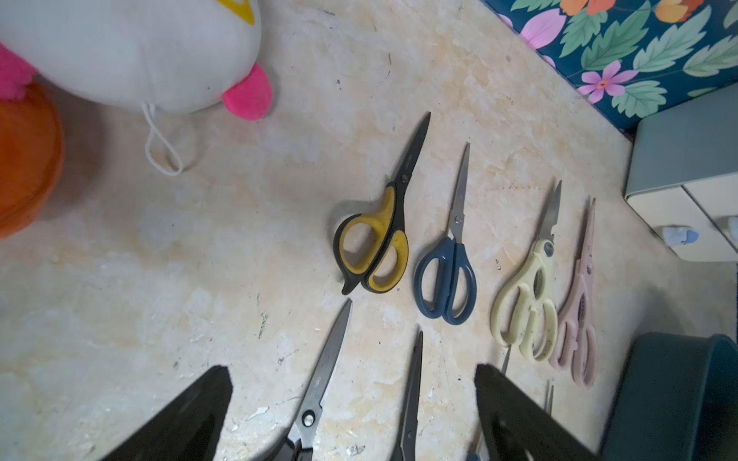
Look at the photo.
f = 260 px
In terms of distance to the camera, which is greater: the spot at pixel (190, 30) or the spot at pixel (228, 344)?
spot at pixel (228, 344)
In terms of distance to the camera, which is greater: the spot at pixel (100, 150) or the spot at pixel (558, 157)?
spot at pixel (558, 157)
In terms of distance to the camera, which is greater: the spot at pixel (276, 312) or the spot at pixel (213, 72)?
spot at pixel (276, 312)
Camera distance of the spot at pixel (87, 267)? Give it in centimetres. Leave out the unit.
15.4
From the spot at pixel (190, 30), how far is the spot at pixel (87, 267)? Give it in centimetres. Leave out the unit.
14.0
